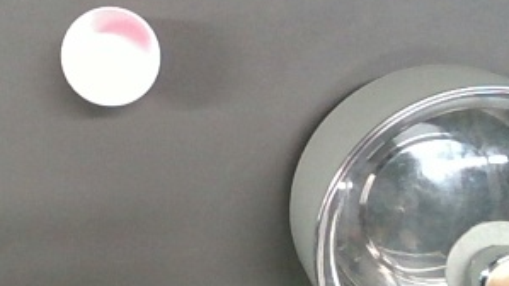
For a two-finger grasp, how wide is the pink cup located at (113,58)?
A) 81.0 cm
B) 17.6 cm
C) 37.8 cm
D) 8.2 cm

D)

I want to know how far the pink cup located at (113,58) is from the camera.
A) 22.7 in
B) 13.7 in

A)

